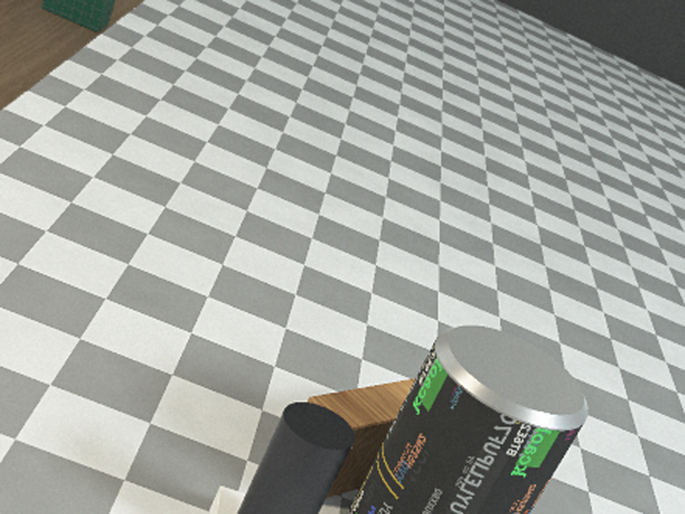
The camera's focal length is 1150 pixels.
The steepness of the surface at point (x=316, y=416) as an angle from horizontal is 0 degrees.
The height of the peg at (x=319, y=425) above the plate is 63 mm.
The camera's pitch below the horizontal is 22 degrees.
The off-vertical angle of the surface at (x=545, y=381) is 90 degrees.
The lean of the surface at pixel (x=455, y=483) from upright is 0 degrees.
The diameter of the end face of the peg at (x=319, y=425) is 31 mm.
